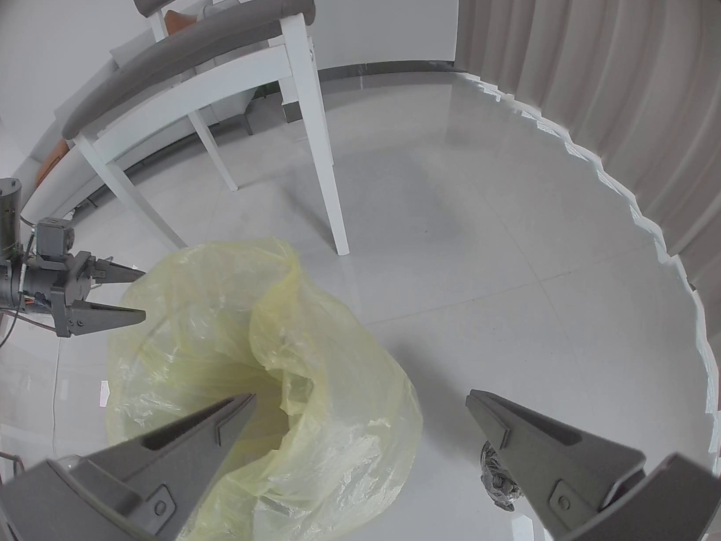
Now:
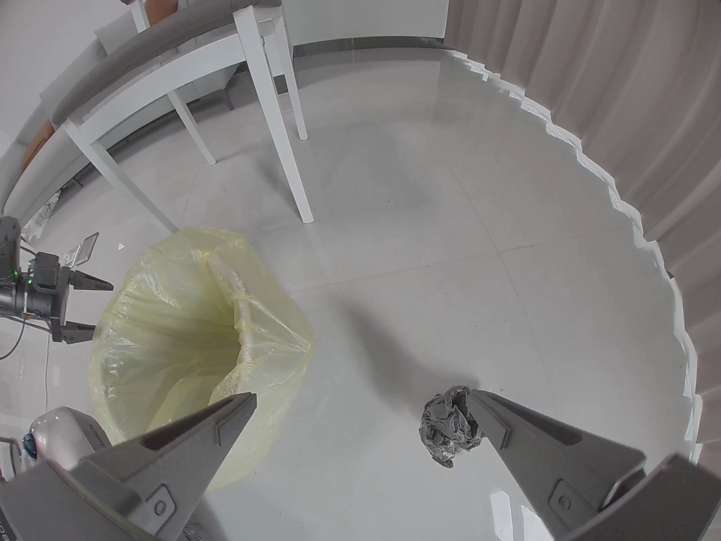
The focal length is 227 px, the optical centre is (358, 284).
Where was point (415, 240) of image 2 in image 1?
[459, 272]
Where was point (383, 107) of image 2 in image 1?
[406, 133]
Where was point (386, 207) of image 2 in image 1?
[425, 237]
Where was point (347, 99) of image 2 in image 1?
[368, 124]
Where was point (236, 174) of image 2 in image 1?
[259, 202]
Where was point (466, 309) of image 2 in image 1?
[516, 344]
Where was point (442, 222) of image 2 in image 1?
[484, 252]
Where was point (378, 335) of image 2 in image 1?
[429, 377]
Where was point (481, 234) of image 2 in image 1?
[523, 263]
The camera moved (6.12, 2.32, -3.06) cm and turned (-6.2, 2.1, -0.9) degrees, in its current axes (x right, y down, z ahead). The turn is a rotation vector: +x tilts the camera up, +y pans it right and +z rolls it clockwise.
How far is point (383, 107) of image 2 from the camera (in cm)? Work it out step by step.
Same point in image 1: (406, 133)
Lens distortion: too large to triangulate
Depth by eye ≈ 63.0 cm
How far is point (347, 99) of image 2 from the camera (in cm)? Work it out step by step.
Same point in image 1: (368, 124)
Lens distortion: too large to triangulate
Depth by eye ≈ 67.5 cm
